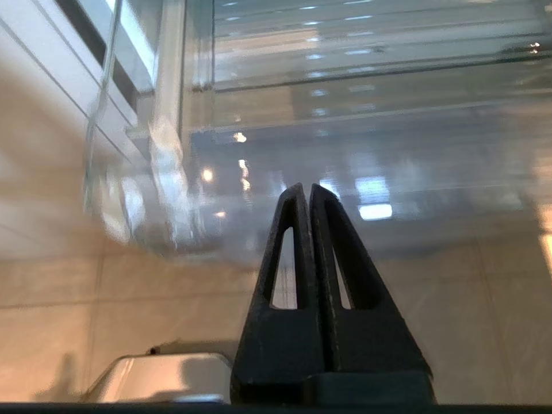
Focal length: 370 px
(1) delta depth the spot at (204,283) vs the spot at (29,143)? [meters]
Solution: around 0.551 m
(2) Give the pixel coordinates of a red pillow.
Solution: red pillow not found
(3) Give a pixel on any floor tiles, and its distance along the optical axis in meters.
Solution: (22,299), 1.205 m
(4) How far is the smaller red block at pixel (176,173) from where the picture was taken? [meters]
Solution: no smaller red block in view
